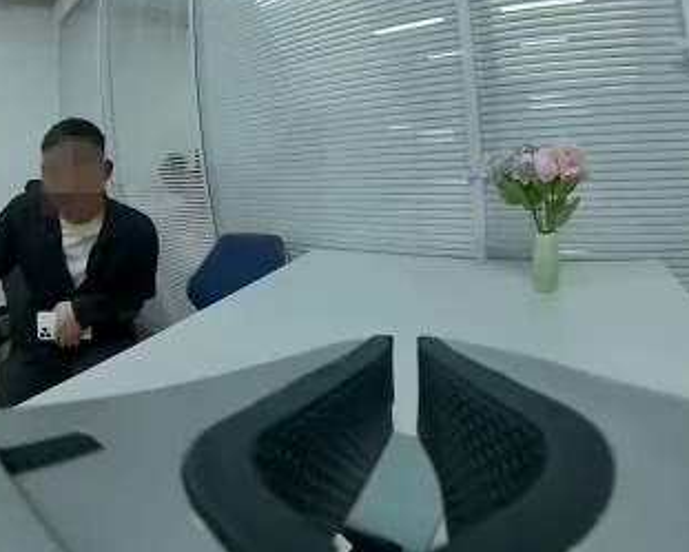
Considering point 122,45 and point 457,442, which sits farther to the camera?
point 122,45

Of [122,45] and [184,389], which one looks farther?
[122,45]

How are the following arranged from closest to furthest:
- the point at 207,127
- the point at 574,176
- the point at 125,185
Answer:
the point at 574,176 < the point at 207,127 < the point at 125,185

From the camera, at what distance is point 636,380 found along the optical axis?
35.3cm

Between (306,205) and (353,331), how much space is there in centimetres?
59.3

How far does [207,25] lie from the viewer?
1.057 meters

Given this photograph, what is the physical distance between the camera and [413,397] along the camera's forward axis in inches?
17.14

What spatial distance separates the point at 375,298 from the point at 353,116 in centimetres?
52.4

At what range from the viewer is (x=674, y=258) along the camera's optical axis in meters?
0.573

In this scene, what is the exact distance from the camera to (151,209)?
68.70 inches

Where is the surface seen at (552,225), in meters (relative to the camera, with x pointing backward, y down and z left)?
(-0.573, -0.082, -0.407)

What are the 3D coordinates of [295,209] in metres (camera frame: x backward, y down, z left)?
(-1.138, -0.222, 0.170)

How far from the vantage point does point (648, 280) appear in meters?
0.542

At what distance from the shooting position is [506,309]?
60.0 cm

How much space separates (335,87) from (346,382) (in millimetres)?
969

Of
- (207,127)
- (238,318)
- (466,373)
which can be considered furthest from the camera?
(207,127)

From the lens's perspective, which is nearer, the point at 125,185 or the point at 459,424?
the point at 459,424

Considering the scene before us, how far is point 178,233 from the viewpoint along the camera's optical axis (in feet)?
5.409

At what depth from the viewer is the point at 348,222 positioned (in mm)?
1040

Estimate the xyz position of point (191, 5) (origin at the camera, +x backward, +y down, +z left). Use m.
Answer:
(-1.046, -1.049, 0.693)

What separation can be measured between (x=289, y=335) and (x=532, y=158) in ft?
1.827

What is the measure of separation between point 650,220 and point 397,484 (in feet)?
2.495

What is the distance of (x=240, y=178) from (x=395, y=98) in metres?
0.703
